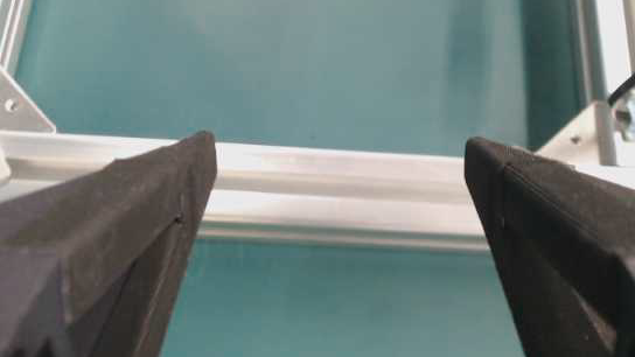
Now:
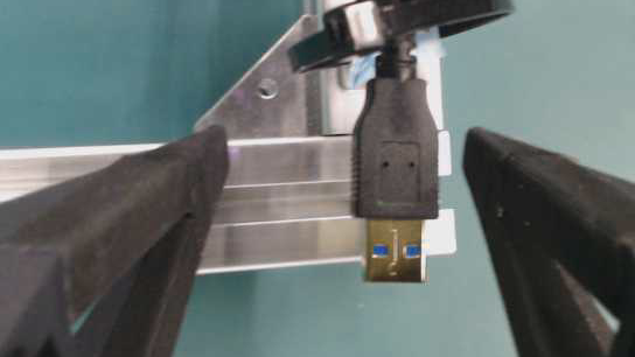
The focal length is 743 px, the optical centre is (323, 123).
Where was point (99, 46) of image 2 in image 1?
[457, 123]
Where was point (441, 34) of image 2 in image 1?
out of view
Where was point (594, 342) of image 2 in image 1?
on the gripper
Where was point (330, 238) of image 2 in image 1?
hidden
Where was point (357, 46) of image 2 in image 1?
out of view
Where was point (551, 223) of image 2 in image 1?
on the gripper
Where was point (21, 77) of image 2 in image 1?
[412, 137]
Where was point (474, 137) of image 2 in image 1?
on the gripper
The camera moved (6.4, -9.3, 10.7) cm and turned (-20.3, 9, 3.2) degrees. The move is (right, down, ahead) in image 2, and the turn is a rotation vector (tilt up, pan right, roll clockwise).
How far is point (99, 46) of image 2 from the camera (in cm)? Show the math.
Match in image 1: (457, 123)
Lens distortion: small
Corrected for the turn = (457, 123) rotated by (20.3, -9, -3.2) degrees = (335, -155)
Disparity in x = 335 - 99 = 236 px
Pixels from centre = 335 - 323 = 12 px
Depth = (focal length × move right - pixels from centre × move ahead) / disparity = (743 × 6.4 - 12 × 10.7) / 236 = (4755.2 - 128.4) / 236 = 4626.8 / 236 = 19.6 cm
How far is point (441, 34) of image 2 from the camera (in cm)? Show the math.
Match in image 1: out of view, so can't triangulate
Estimated depth ≈ 17.1 cm
